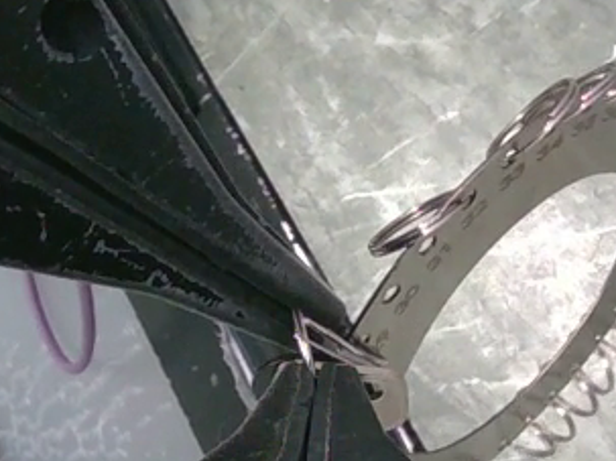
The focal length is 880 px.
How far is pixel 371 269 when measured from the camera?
1.350 ft

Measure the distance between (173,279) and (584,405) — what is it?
0.254m

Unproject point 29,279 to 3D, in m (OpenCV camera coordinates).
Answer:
(-0.178, 0.032, 0.576)

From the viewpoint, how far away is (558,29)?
356 mm

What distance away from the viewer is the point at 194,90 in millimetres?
489

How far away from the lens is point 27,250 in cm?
11.9

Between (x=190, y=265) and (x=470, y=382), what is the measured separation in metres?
0.263

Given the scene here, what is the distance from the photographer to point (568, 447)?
346 millimetres

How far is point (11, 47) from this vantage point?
0.102 m

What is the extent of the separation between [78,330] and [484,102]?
0.297 meters

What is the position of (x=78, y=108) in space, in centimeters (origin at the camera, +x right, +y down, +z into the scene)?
(-2.8, -1.5, 11.2)

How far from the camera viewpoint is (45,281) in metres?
0.567

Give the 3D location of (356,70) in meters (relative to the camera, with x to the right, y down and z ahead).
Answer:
(0.024, -0.076, 0.422)

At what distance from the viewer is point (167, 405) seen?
49.2cm

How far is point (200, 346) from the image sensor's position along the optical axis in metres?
0.475
